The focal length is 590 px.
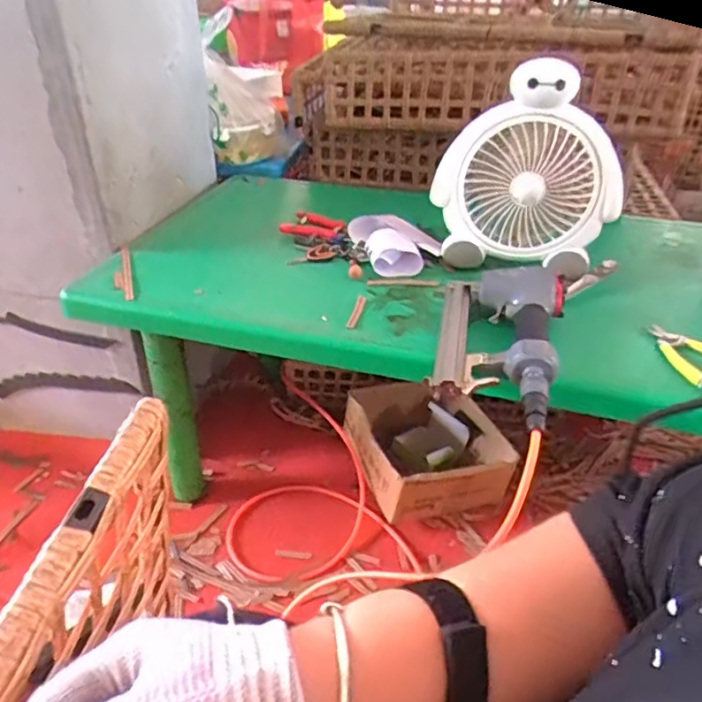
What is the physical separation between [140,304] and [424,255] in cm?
40.7

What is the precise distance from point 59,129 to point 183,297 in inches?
12.30

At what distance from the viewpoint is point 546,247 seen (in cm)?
79.2

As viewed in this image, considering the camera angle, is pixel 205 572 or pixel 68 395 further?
pixel 68 395

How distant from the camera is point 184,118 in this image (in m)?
1.09

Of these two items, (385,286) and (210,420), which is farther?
(210,420)

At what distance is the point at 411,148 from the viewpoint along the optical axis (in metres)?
1.09

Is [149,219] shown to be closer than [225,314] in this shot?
No

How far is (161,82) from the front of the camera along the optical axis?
39.30 inches

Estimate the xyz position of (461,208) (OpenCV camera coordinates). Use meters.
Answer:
(0.156, -0.201, 0.823)

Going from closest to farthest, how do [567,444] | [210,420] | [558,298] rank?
[558,298] → [567,444] → [210,420]

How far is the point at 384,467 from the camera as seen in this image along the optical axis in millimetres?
1016

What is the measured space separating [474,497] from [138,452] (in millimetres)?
783

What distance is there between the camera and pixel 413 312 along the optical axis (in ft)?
2.52

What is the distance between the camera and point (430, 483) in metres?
0.99

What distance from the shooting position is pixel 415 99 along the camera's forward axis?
999 millimetres

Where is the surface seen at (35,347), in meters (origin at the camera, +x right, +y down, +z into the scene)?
(-0.593, -0.007, 1.102)

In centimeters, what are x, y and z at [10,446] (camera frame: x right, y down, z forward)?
(-73.1, 20.4, 125.5)

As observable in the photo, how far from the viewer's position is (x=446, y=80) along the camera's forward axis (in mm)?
940

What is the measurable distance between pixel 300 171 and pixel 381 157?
21.9cm

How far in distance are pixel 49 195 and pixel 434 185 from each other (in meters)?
0.60

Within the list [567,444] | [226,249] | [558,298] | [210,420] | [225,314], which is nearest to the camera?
[558,298]

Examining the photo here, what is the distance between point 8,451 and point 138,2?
0.92 m
